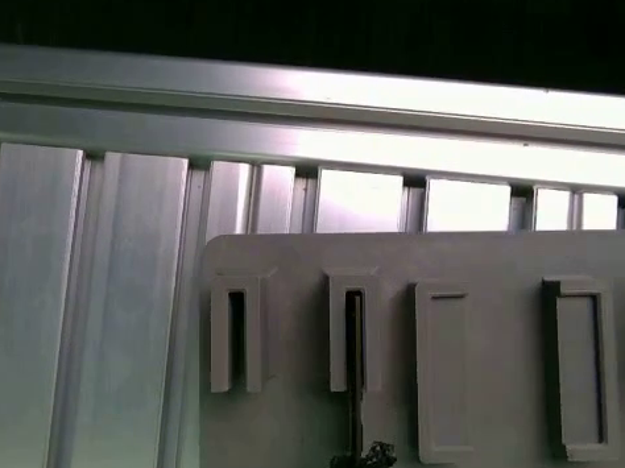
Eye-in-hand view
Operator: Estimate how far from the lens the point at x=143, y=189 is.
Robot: 188mm
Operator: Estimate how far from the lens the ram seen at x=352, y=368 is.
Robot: 170mm
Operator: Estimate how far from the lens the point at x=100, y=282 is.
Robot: 186mm
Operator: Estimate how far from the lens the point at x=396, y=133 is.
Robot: 193mm
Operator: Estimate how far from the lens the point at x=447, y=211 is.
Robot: 189mm
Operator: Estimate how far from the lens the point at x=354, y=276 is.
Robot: 172mm
